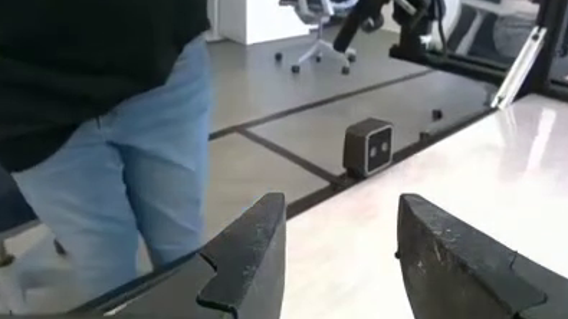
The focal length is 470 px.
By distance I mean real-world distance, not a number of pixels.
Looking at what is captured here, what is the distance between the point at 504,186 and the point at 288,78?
116.24 inches

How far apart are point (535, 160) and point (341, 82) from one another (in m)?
2.804

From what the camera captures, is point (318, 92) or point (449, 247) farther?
point (318, 92)

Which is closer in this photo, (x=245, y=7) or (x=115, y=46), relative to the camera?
(x=115, y=46)

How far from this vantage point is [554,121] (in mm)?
655

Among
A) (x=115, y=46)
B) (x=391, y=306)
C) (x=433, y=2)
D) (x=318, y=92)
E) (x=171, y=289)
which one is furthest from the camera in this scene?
(x=318, y=92)

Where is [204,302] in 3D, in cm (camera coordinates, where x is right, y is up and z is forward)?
(-1.0, -1.9, 6.2)

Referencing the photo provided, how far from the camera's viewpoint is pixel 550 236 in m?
0.408

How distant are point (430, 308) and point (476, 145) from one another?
53.6 centimetres

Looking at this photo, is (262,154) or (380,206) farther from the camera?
(262,154)

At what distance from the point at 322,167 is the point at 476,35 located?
1.239m

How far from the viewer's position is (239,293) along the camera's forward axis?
0.064 meters

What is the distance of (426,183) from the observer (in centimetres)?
48.5

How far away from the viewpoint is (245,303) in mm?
62

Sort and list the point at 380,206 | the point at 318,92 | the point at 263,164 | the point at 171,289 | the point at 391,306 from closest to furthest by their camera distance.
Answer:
the point at 171,289
the point at 391,306
the point at 380,206
the point at 263,164
the point at 318,92

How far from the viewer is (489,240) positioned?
8.1 cm

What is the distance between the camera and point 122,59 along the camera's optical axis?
1.946 feet

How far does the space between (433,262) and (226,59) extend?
3776mm

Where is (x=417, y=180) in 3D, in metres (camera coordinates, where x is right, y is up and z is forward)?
(0.142, -0.022, 0.490)

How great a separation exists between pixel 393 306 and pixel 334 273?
0.046m

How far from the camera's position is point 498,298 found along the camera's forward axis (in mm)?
64

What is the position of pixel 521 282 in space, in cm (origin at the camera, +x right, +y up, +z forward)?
(3.4, -1.8, 6.6)

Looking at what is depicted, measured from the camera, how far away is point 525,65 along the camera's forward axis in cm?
71.5
